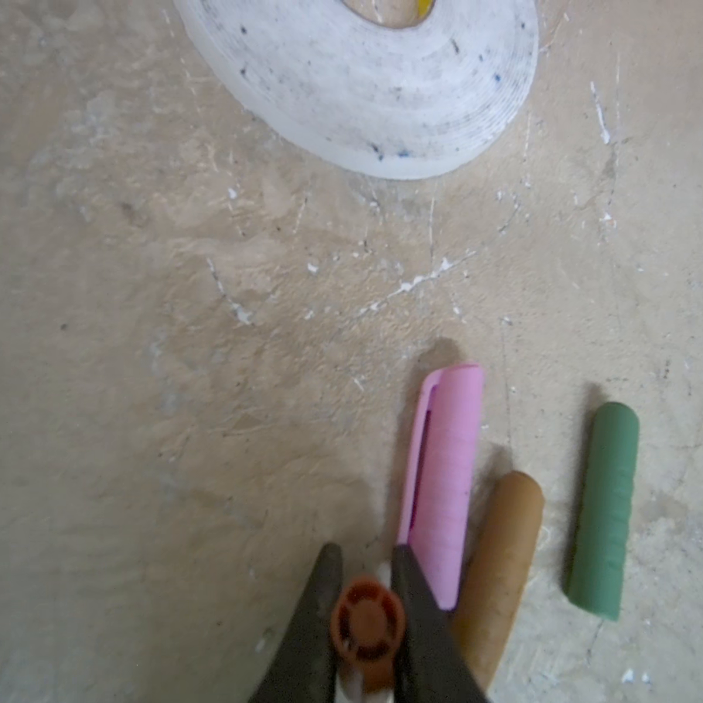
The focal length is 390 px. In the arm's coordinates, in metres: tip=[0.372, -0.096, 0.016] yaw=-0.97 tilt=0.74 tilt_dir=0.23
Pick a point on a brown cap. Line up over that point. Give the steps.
Brown cap: at (368, 621)
Spot straight below the gripper: (354, 568)
Error right in the image ≈ -0.007 m (as if seen from straight overhead; perspective puts the point's pixel right of the landing spot)
Error up in the image ≈ 0.000 m
Image right, in the arm's axes = (cos(yaw), sin(yaw)) = (cos(-0.97), sin(-0.97)) = (0.565, -0.825)
Image up, in the arm's axes = (-sin(yaw), cos(yaw)) = (0.825, 0.565)
Move = error right × image right + error up × image up = -0.007 × (0.565, -0.825) + 0.000 × (0.825, 0.565) = (-0.004, 0.006) m
Target = tip + move = (0.372, -0.096) + (-0.004, 0.006) = (0.368, -0.090) m
Length of the move = √((-0.004)² + 0.006²) = 0.007 m
Lined up to begin with (within 0.02 m)? 0.007 < 0.02, so yes
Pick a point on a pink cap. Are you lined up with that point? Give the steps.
Pink cap: at (444, 475)
Spot straight below the gripper: (354, 568)
Error right in the image ≈ 0.021 m
Error up in the image ≈ 0.021 m
Image right, in the arm's axes = (cos(yaw), sin(yaw)) = (cos(-0.97), sin(-0.97)) = (0.565, -0.825)
Image up, in the arm's axes = (-sin(yaw), cos(yaw)) = (0.825, 0.565)
Move = error right × image right + error up × image up = 0.021 × (0.565, -0.825) + 0.021 × (0.825, 0.565) = (0.029, -0.005) m
Target = tip + move = (0.372, -0.096) + (0.029, -0.005) = (0.401, -0.101) m
Length of the move = √(0.029² + (-0.005)²) = 0.029 m
Lined up (within 0.02 m)? 0.029 ≥ 0.02, so no
